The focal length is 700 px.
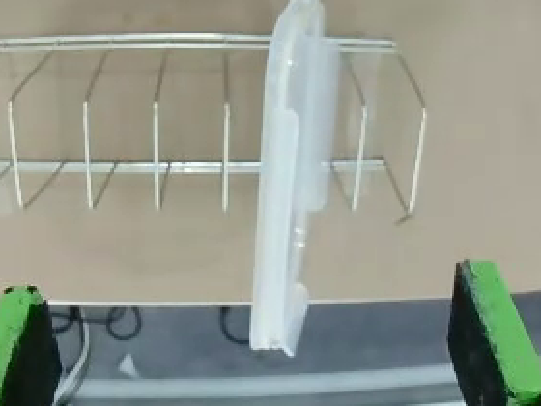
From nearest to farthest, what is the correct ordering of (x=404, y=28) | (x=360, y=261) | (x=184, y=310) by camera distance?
(x=404, y=28), (x=360, y=261), (x=184, y=310)

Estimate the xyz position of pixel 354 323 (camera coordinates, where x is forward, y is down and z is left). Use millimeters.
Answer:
(1696, 296, -204)

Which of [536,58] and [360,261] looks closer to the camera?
[536,58]

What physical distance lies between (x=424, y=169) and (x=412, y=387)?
1.411 meters

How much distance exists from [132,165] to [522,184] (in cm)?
28.5

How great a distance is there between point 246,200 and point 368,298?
12.9cm

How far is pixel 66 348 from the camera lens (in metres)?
1.698

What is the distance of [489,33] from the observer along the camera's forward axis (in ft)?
1.471

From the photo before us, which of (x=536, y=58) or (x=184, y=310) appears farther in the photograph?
(x=184, y=310)

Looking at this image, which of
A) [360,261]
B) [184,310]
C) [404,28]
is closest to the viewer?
[404,28]

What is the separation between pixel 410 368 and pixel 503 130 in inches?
54.79

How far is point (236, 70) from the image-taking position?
0.453 meters

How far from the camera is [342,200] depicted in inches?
19.75

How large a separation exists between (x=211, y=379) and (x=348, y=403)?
359 mm

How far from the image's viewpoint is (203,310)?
5.453ft

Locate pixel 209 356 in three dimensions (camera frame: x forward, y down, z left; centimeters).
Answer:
(173.1, 38.5, 15.1)

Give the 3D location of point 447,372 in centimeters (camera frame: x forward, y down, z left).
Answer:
(177.1, 44.7, -46.0)

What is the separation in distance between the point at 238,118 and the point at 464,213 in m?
0.184

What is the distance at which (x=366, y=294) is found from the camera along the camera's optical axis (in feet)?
1.778

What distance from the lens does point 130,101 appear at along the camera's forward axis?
0.459 m

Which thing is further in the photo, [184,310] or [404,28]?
[184,310]

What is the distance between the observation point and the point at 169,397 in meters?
1.759

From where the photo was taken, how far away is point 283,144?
0.306 m
